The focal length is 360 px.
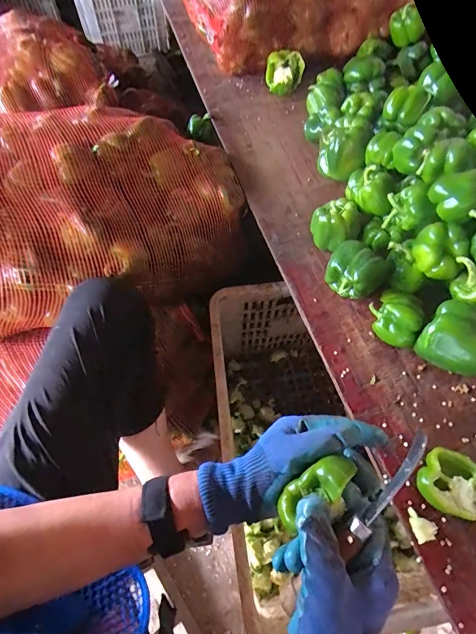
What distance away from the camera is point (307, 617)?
0.254 metres

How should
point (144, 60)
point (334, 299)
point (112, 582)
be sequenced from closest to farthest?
1. point (112, 582)
2. point (334, 299)
3. point (144, 60)

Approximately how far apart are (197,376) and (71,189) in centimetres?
39.2

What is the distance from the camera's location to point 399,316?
0.502 meters

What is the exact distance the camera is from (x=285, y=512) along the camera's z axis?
0.306m

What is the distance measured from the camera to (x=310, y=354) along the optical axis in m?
0.889

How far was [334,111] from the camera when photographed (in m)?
0.721

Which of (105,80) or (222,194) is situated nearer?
(222,194)

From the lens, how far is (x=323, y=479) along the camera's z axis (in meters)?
0.298

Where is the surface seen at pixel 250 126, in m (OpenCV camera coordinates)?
(0.028, -0.419, 0.803)

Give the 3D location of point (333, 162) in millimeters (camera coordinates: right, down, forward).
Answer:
(174, -282, 666)

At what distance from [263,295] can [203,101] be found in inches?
19.95

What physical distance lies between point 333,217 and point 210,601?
70.6 centimetres

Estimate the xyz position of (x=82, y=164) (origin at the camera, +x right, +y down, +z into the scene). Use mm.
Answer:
(-261, -258, 614)

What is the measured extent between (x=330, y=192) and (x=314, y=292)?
0.244 m

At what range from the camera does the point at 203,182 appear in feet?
2.237

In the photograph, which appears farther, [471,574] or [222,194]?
[222,194]

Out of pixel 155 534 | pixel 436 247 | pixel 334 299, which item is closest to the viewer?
pixel 155 534

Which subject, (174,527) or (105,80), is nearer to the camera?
(174,527)

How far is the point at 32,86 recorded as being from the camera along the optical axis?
2.688 ft

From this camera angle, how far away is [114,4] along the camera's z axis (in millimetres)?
1537

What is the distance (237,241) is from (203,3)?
0.614 meters

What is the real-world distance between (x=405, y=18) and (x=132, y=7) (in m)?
1.293
